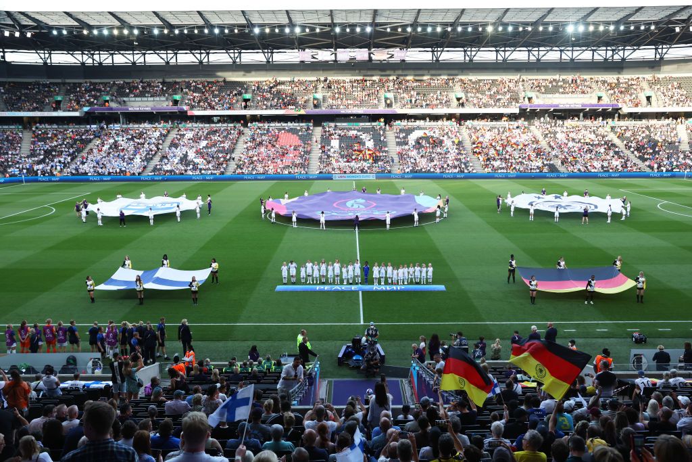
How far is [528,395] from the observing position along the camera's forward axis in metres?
8.92

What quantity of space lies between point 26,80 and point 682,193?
85.0m

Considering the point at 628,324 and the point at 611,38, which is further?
the point at 611,38

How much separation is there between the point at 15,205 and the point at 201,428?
48917 mm

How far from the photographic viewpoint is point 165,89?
78625mm

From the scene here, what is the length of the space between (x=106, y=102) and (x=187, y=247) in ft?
182

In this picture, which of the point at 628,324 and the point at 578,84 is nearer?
the point at 628,324

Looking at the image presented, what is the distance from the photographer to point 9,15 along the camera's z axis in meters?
58.6

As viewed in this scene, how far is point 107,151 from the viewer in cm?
6794

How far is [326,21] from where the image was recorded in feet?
211

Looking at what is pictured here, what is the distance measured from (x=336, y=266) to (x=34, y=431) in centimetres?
1761

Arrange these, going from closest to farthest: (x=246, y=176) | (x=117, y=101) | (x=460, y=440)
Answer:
(x=460, y=440), (x=246, y=176), (x=117, y=101)

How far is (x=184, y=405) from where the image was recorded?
9422 millimetres

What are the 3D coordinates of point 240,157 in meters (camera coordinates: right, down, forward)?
(-13.30, -9.24, 67.31)

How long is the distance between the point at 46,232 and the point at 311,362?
85.8 ft

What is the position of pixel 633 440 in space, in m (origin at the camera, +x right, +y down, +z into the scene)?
(3.13, 2.28, 5.78)

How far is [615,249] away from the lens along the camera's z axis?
2950 centimetres

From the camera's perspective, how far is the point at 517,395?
11141 mm

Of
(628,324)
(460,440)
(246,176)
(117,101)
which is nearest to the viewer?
(460,440)

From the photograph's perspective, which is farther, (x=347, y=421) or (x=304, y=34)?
(x=304, y=34)

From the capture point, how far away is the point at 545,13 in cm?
5956

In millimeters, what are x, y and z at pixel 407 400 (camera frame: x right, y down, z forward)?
(1596, 4410, 13883)

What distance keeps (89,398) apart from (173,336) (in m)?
8.56
